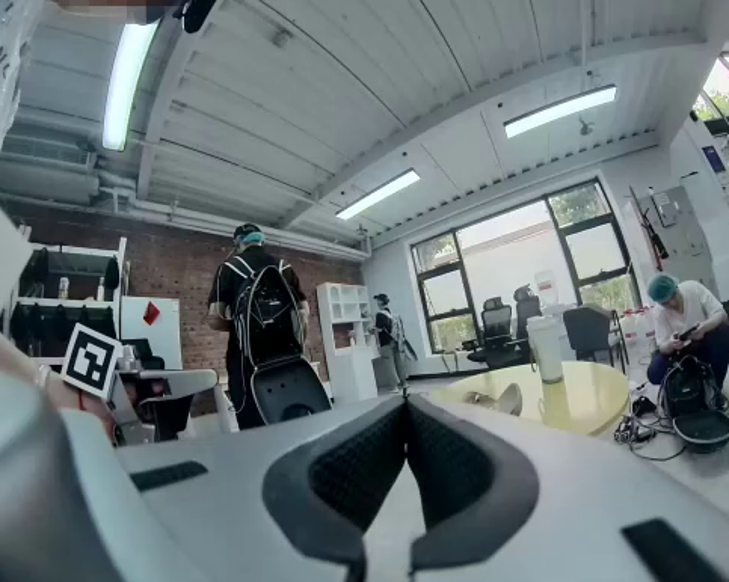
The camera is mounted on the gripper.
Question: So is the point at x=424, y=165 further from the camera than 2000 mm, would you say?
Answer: yep

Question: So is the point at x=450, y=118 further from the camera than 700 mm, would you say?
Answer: yep

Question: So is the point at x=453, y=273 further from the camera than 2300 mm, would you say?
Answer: yep

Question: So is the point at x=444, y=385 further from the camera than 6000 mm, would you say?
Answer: nope

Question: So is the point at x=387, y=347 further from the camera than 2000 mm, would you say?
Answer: yep

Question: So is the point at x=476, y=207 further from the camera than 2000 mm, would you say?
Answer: yep

